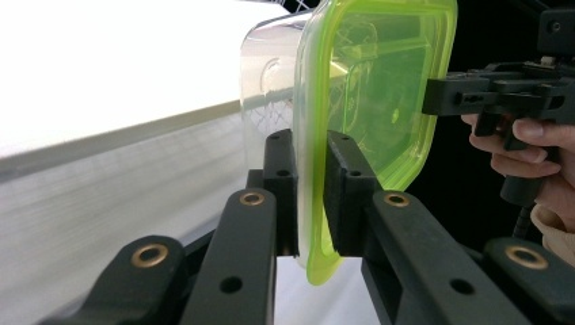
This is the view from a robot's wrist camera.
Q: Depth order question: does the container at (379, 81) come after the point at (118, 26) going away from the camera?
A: No.
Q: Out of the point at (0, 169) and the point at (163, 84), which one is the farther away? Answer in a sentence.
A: Of the point at (0, 169) and the point at (163, 84), the more distant from the viewpoint is the point at (163, 84).
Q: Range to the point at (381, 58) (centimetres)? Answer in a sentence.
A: The point at (381, 58) sits 18.2 centimeters from the camera.
